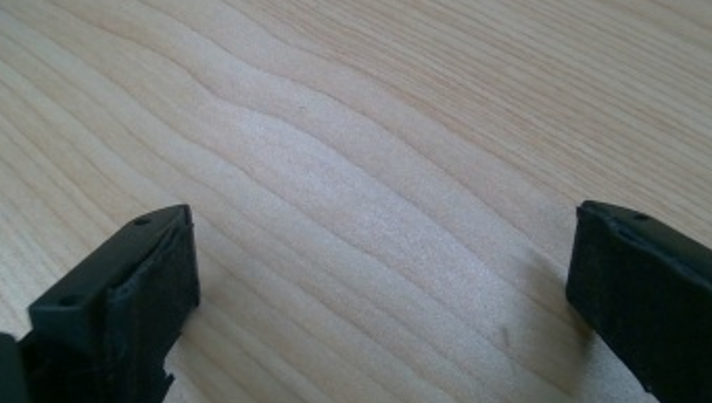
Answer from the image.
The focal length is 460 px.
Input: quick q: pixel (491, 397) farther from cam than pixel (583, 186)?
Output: no
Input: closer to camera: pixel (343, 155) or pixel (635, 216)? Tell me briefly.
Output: Pixel (635, 216), by the look of it.
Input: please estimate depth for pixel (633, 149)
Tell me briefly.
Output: It's about 0.122 meters away.
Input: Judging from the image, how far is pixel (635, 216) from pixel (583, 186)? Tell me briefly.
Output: I get 0.040 meters.
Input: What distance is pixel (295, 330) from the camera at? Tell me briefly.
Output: Close to 0.097 meters.
